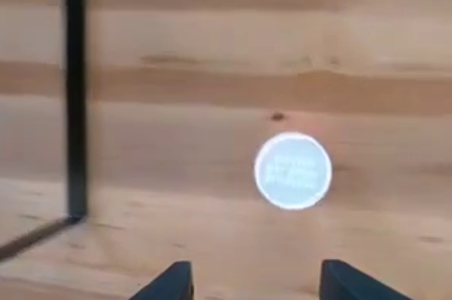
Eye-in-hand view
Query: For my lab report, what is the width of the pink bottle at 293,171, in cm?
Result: 2.7
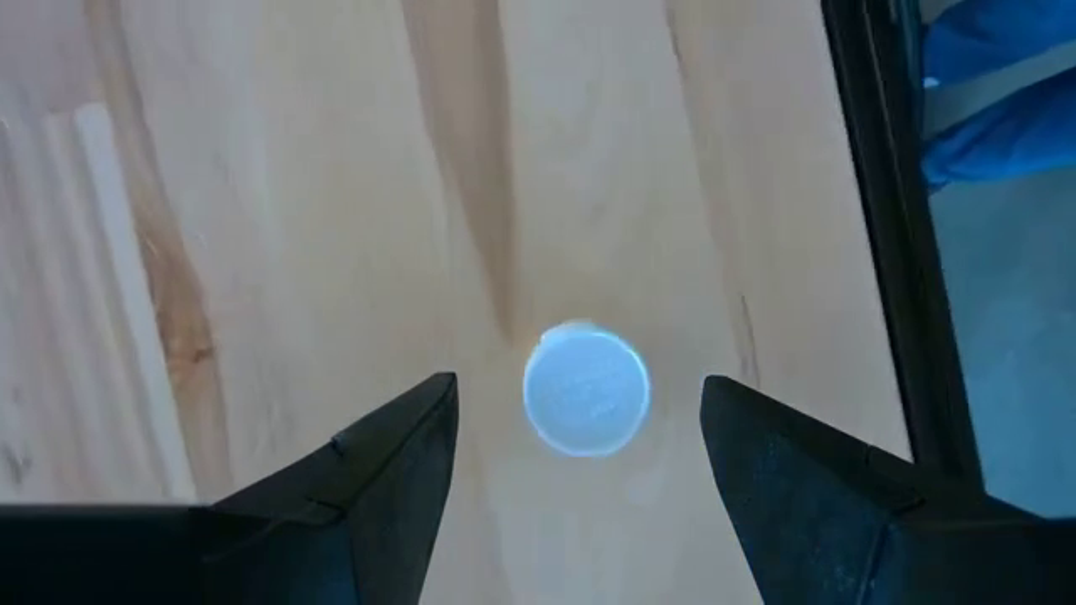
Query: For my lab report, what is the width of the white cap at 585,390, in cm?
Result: 2.6
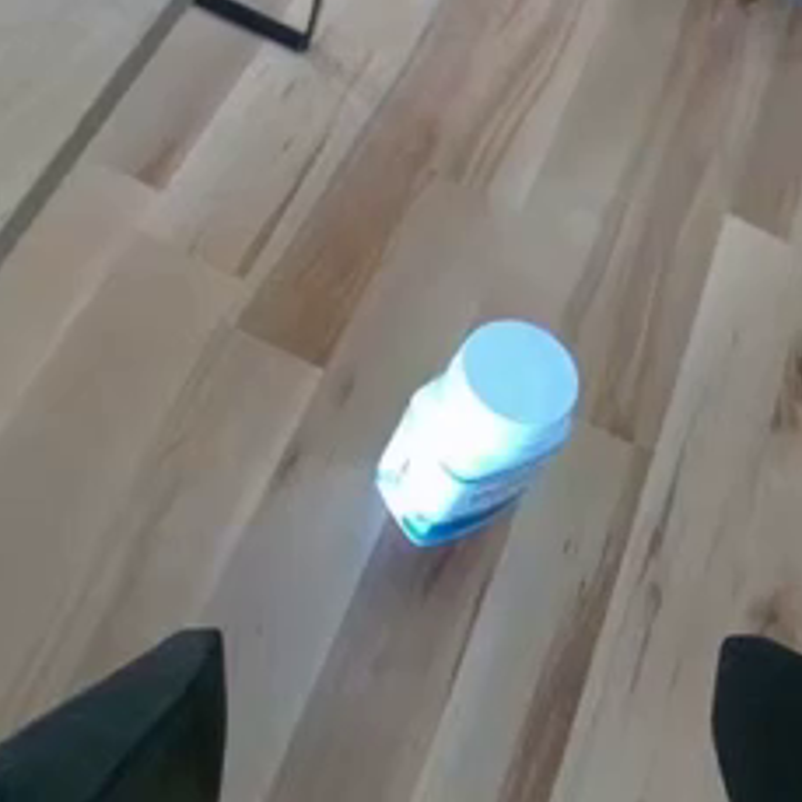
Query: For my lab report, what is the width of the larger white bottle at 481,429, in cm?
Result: 4.7
